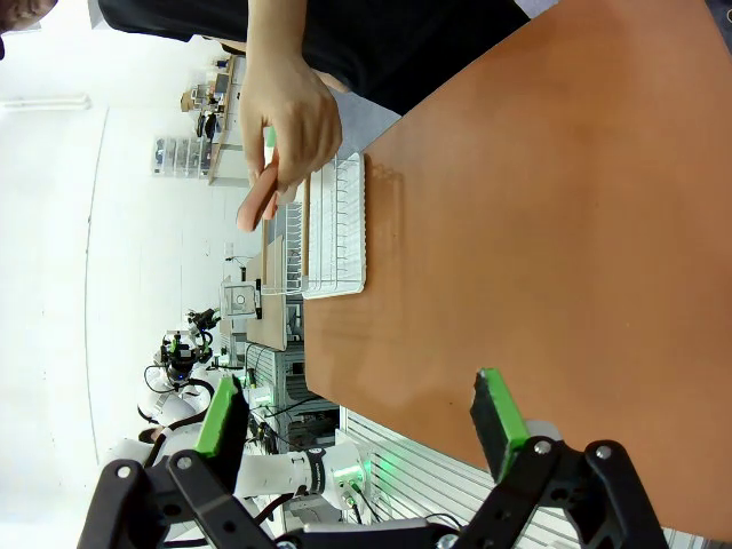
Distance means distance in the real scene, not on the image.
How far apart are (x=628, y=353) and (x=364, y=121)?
325.2cm

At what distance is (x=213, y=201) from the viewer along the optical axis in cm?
536.4

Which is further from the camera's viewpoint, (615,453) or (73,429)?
(73,429)

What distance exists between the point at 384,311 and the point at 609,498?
0.728m

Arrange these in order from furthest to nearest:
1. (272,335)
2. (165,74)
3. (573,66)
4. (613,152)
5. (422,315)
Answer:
(165,74) → (272,335) → (422,315) → (573,66) → (613,152)

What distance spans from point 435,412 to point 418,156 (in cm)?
43.9

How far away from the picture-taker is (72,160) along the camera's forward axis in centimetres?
443.1

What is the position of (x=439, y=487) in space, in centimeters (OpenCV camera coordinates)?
(14.8, 41.4, 75.8)

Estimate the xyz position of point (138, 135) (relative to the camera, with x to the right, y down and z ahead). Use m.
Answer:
(-3.110, -2.007, 4.829)

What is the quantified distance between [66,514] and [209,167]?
5.516m

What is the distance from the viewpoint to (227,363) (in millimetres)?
3937

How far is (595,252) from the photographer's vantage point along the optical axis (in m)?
0.389

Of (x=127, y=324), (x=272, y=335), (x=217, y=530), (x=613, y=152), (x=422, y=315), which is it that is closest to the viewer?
(x=217, y=530)

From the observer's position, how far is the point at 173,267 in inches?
202.32

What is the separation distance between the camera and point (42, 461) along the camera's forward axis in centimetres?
417.6

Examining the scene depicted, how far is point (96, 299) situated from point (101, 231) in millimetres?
894

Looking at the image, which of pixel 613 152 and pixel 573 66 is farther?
pixel 573 66

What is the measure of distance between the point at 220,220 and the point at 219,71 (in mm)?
2049

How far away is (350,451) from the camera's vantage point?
108.3cm

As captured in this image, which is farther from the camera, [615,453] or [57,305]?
[57,305]

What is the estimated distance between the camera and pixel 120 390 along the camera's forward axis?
4801mm

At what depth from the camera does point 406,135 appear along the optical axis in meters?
0.747

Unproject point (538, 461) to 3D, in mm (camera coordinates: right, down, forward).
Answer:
(43, 45, 91)
